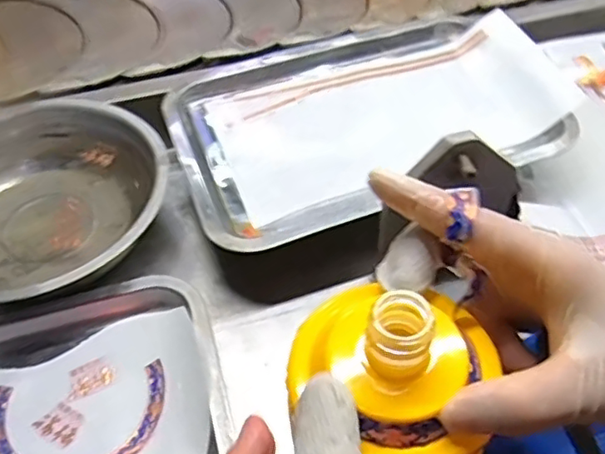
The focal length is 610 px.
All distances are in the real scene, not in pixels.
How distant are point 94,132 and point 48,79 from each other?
107 millimetres

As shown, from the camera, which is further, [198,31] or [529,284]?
[198,31]

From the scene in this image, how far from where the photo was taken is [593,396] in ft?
0.723

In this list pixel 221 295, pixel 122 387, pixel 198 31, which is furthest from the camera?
pixel 198 31

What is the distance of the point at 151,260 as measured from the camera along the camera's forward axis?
501mm

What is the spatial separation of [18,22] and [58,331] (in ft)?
1.252

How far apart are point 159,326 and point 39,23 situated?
0.401 meters

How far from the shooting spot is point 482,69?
20.44 inches

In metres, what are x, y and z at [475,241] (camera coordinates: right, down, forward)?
(0.072, 0.006, 0.248)

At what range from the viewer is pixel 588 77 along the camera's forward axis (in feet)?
2.023

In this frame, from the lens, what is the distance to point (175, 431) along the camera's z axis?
1.288 ft

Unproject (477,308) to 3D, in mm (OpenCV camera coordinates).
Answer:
(81, 38, 277)

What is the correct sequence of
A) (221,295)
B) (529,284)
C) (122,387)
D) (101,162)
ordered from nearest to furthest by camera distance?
(529,284)
(122,387)
(221,295)
(101,162)

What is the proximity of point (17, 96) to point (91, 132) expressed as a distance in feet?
0.340

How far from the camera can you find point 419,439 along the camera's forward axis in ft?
0.739

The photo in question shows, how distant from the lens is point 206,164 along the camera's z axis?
0.491 metres

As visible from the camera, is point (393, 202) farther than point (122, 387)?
No

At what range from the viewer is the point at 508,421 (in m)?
0.217

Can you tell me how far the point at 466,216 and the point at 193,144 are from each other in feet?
0.992

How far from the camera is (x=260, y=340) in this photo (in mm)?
439

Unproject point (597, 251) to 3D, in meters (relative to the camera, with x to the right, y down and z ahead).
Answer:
(0.234, 0.019, 0.471)

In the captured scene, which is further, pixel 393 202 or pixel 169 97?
pixel 169 97

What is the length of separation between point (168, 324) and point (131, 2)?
16.36 inches
